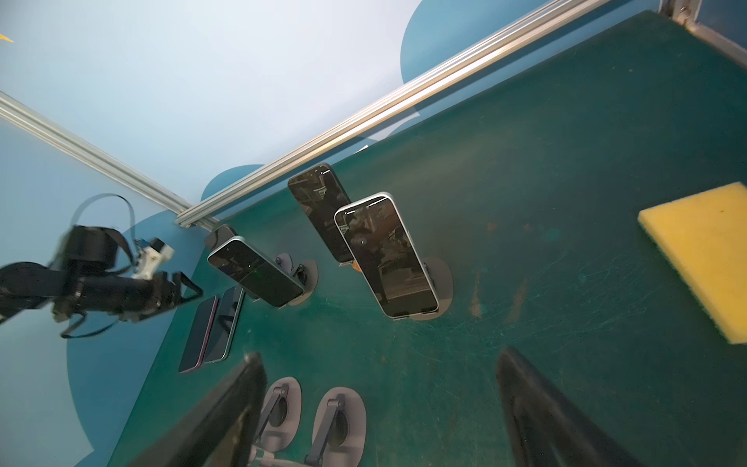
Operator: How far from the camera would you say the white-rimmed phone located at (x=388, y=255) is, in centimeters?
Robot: about 28.7 cm
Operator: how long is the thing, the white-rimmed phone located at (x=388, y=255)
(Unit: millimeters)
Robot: about 149 mm
